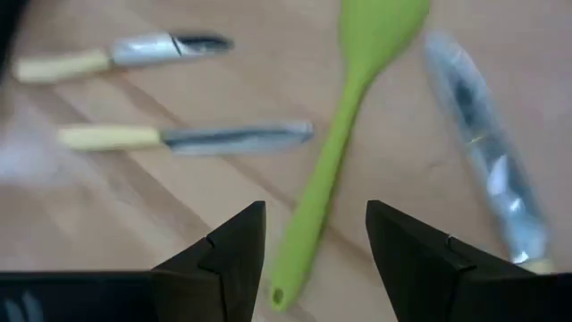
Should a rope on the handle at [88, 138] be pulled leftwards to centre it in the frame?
No
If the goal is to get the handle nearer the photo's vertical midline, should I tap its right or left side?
Left
